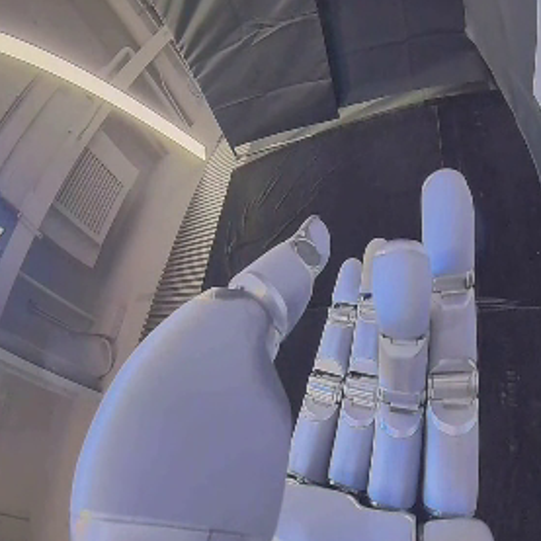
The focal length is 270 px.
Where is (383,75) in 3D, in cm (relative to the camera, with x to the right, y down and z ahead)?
(47.0, -68.7, 99.1)

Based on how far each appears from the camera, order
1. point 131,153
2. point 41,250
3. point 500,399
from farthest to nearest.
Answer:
point 131,153 → point 41,250 → point 500,399

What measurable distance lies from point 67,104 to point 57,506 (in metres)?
2.01

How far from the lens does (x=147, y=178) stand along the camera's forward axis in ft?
6.50

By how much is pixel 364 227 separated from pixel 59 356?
1.83m

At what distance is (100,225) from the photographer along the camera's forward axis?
5.603 ft

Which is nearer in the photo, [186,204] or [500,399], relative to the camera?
[500,399]

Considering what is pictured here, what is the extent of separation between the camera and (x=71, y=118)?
1406 millimetres

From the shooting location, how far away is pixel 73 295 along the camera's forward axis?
4.967 feet

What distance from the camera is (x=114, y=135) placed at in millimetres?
1810

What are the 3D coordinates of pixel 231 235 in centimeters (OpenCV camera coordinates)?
(-18.3, -13.5, 125.1)

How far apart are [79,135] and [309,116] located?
146.2 cm

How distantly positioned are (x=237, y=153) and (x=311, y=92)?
23.81 inches

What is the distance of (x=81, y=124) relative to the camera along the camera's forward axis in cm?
145.3

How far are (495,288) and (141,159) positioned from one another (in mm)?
2283

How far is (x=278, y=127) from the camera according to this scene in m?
1.34

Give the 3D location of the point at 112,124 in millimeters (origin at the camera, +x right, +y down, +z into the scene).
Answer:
(-1215, -957, 1793)

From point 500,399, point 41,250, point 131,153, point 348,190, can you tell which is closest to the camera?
point 500,399

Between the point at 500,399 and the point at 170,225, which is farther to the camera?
the point at 170,225

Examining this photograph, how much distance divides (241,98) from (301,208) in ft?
1.98

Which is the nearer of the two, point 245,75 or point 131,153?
point 245,75

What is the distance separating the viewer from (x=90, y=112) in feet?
4.89

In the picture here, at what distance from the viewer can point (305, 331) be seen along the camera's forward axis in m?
0.80
